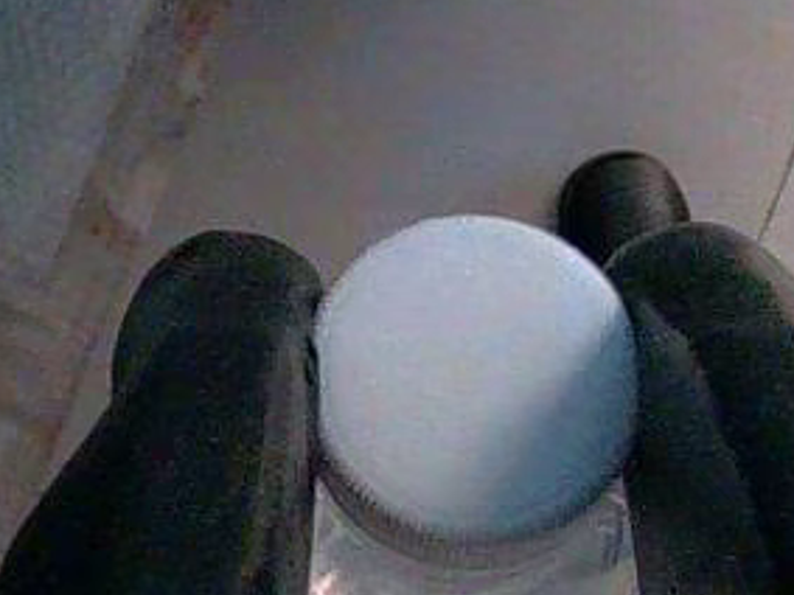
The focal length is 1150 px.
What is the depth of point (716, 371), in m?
0.075
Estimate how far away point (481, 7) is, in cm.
60.0
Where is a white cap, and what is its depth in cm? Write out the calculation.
Location: (478, 374)
Endpoints: (468, 216), (487, 541)
Apparent span = √((487 − 468)² + (541 − 216)²) = 326 px
Physical span ≈ 2.6 cm
Distance = focal length × physical span ÷ apparent span = 1150 × 2.6 ÷ 326 = 9.2 cm
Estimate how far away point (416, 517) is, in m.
0.084
